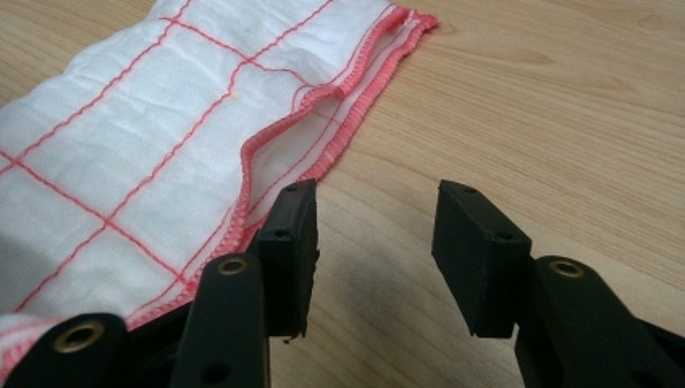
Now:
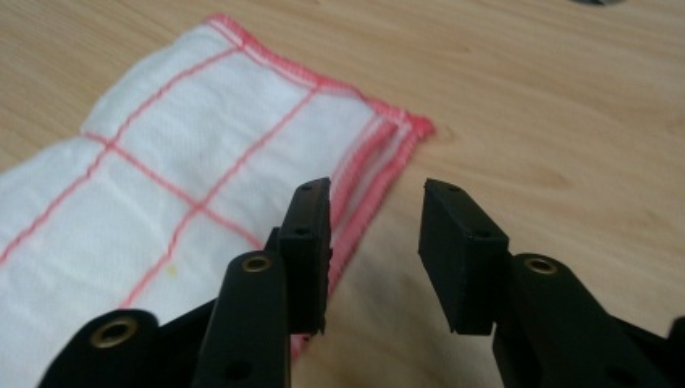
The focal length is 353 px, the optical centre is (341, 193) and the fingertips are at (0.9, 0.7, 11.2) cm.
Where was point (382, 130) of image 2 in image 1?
[396, 12]
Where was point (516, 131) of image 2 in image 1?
[507, 26]
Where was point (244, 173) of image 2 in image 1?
[283, 46]
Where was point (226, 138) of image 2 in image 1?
[267, 22]
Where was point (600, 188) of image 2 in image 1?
[577, 64]
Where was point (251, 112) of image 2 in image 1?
[285, 7]
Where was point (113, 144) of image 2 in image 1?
[177, 20]
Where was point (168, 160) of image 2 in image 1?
[223, 28]
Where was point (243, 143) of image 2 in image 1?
[280, 27]
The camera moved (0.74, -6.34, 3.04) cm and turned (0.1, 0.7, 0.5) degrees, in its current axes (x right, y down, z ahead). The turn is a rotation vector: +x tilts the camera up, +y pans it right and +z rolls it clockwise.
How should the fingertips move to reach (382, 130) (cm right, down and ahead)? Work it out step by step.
Match in image 1: (396, 12)
Lens distortion: small
Corrected for the turn = (396, 12) rotated by (-0.1, -0.7, -0.5) degrees = (390, 13)
Parallax in y = 13 − 130 = -117 px
Pixels from centre = 13 − 193 = -180 px
Depth = (focal length × move down − pixels from centre × move ahead) / parallax = (353 × (-6.34) − (-180) × 3.04) / (-117) = (-2238.02 − (-547.2)) / (-117) = -1690.82 / (-117) = 14.5 cm
Right of the camera = (x − centre x) × depth / focal length = (382 − 341) × 14.5 / 353 = 1.7 cm
Down from the camera = (y − centre y) × depth / focal length = (130 − 193) × 14.5 / 353 = -2.6 cm
Offset = (right, down, depth) − fingertips = (1.7, -2.6, 14.5) − (0.9, 0.7, 11.2) = (0.8, -3.3, 3.3) cm
Between the fingers? no
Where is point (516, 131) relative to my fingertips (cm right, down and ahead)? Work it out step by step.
Match in image 1: (507, 26)
Lens distortion: small
Corrected for the turn = (507, 26) rotated by (-0.1, -0.7, -0.5) degrees = (500, 26)
Parallax in y = 26 − 131 = -105 px
Pixels from centre = 26 − 193 = -167 px
Depth = (focal length × move down − pixels from centre × move ahead) / parallax = (353 × (-6.34) − (-167) × 3.04) / (-105) = (-2238.02 − (-507.68)) / (-105) = -1730.34 / (-105) = 16.5 cm
Right of the camera = (x − centre x) × depth / focal length = (516 − 341) × 16.5 / 353 = 8.2 cm
Down from the camera = (y − centre y) × depth / focal length = (131 − 193) × 16.5 / 353 = -2.9 cm
Offset = (right, down, depth) − fingertips = (8.2, -2.9, 16.5) − (0.9, 0.7, 11.2) = (7.3, -3.6, 5.3) cm
Between the fingers? no
